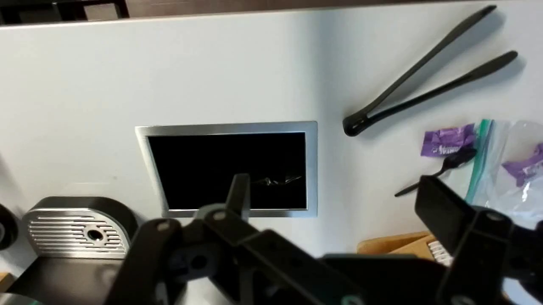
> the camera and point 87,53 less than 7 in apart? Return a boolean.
False
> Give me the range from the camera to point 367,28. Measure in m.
0.400 m
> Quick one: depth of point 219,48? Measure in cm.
42.9 cm
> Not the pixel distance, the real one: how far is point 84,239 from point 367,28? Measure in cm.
61.6 cm
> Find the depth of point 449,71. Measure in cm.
41.7 cm
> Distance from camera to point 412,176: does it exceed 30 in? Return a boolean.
False
